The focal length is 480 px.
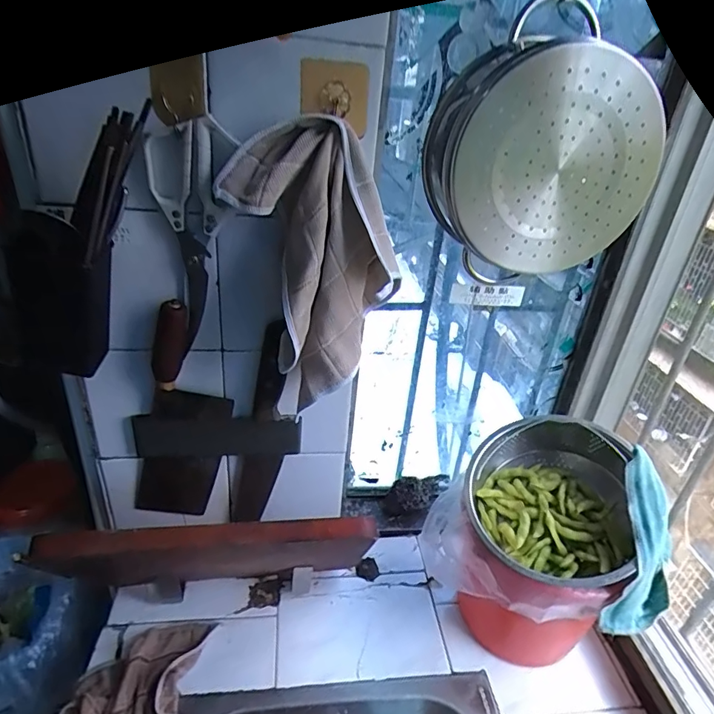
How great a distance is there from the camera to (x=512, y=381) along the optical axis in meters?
0.785

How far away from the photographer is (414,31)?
534mm

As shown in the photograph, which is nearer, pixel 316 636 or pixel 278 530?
pixel 278 530

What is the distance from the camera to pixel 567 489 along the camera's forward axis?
2.067ft

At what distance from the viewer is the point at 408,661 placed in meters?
0.624

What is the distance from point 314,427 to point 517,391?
368mm

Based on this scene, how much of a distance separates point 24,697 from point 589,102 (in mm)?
952

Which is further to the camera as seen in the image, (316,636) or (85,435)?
(316,636)

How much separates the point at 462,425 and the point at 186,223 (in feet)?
1.772

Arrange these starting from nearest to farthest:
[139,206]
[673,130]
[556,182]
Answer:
[139,206] < [556,182] < [673,130]

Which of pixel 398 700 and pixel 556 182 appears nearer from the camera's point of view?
pixel 556 182

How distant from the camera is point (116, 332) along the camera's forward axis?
513 mm

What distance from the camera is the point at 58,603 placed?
659mm

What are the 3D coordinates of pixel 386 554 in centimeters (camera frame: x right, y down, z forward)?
(4.6, 31.1, 76.4)

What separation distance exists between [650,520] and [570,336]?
30.3 cm

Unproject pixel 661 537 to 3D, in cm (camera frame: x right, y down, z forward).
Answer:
(32.7, 19.4, 52.0)

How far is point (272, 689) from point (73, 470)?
0.461 meters

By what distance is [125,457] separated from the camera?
0.591 metres

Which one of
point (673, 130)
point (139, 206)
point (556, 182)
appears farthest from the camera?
point (673, 130)

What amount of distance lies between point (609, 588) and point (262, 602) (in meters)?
0.445

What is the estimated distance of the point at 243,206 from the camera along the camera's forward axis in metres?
0.428

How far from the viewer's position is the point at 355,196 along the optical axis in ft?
1.480

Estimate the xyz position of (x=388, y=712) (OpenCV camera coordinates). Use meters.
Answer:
(0.038, 0.426, 0.581)
